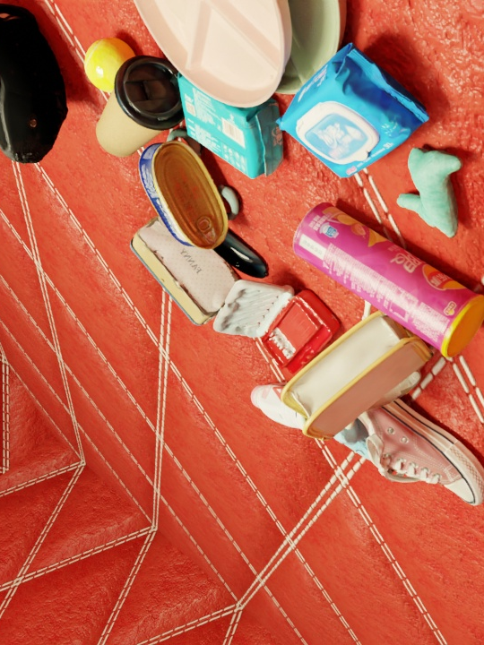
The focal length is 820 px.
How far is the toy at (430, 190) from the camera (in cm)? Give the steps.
Edges: (446, 153), (446, 236)
Physical size ≈ 7.7 cm
Apparent size = 236 - 153 = 83 px
Depth = focal length * physical size / apparent size = 820 * 7.7 / 83 = 76.1 cm
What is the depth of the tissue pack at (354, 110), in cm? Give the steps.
Edges: (310, 77), (389, 152)
Physical size ≈ 9.9 cm
Apparent size = sqrt((389 - 310)^2 + (152 - 77)^2) = 109 px
Depth = focal length * physical size / apparent size = 820 * 9.9 / 109 = 74.5 cm
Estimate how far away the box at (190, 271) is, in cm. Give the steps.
Edges: (149, 221), (221, 307)
Physical size ≈ 16.6 cm
Apparent size = sqrt((221 - 149)^2 + (307 - 221)^2) = 112 px
Depth = focal length * physical size / apparent size = 820 * 16.6 / 112 = 121.5 cm
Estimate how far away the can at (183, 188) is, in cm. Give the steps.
Edges: (155, 143), (212, 249)
Physical size ≈ 15.4 cm
Apparent size = sqrt((212 - 155)^2 + (249 - 143)^2) = 120 px
Depth = focal length * physical size / apparent size = 820 * 15.4 / 120 = 105.2 cm
